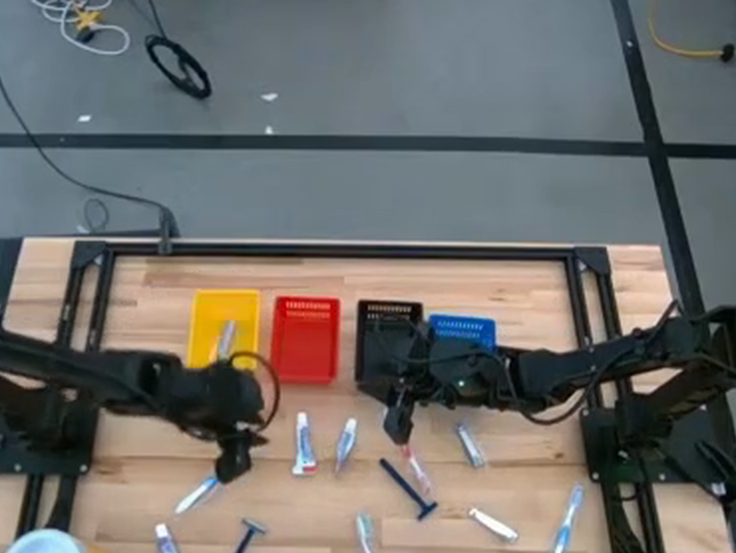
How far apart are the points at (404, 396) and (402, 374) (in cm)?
6.3
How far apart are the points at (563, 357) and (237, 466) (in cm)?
44.0
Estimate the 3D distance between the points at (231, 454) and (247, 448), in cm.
2.4
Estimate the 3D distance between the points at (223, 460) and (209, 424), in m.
0.052
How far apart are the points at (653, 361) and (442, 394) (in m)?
0.268
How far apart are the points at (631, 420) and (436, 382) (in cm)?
28.5
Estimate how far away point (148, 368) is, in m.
0.782
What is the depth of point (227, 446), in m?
0.858
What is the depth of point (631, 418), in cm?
88.9
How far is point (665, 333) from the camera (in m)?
0.696
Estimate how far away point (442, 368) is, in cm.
78.8
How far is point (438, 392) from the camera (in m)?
0.870
